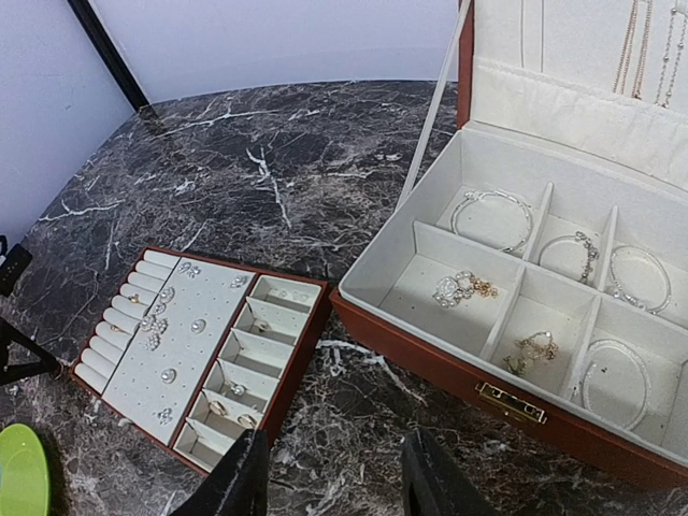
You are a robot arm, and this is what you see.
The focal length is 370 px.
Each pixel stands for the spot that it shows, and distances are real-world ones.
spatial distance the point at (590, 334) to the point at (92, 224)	58.6 centimetres.
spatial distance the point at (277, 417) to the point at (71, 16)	88.7 centimetres.
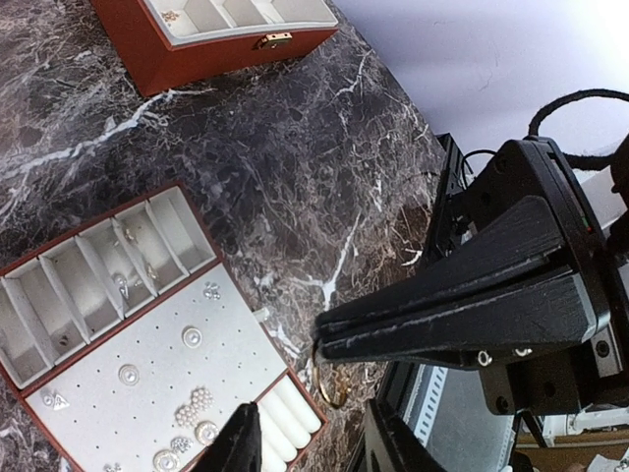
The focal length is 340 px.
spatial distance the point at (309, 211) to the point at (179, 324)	16.5 centimetres.
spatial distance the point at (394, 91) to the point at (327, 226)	32.3 centimetres.
